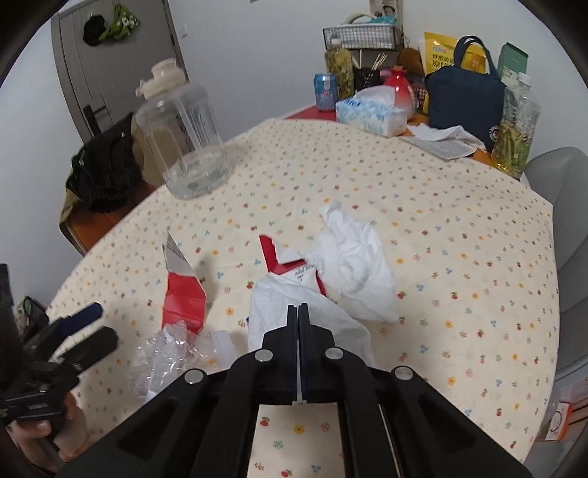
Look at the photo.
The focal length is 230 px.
Give me the range from the camera to the floral-clothed counter at 459,257. Answer: around 7.6 in
How far away does the point at 439,122 sit from the point where this was shot? Answer: around 15.1 in
Determine whether the point at 311,217 is located at a distance greater than 6 in from the camera. Answer: yes
Could you check which is nearer to the camera, the point at 294,146 or the point at 470,352? Answer: the point at 470,352
Quick one: depth of the point at 208,134? Answer: around 11.4 in
